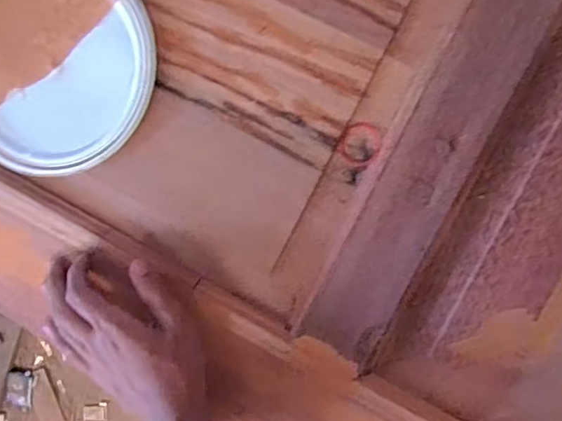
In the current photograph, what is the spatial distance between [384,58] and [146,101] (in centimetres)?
19.3

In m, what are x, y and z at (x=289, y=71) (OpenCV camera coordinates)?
(0.007, -0.110, 0.400)

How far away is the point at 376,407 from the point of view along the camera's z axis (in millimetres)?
393

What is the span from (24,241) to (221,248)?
17.0 cm

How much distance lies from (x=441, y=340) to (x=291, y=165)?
0.176m

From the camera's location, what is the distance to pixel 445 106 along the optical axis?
381 mm

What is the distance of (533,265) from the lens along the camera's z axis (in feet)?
1.254

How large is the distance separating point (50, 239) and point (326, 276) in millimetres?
232

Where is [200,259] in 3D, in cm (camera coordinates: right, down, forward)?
(-6.7, 4.1, 42.0)

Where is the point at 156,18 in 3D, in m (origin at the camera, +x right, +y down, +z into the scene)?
(-0.102, -0.157, 0.409)

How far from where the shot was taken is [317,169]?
397 millimetres

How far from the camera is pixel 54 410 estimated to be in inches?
54.51

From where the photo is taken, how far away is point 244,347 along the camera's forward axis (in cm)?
39.9

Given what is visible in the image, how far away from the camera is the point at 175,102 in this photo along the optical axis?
41.0 centimetres

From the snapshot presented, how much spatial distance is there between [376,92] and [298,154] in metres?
0.078

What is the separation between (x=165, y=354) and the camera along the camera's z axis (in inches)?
14.48

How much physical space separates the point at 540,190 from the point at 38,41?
42.0cm

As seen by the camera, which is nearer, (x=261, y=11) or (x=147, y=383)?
(x=147, y=383)

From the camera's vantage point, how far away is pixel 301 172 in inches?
15.66
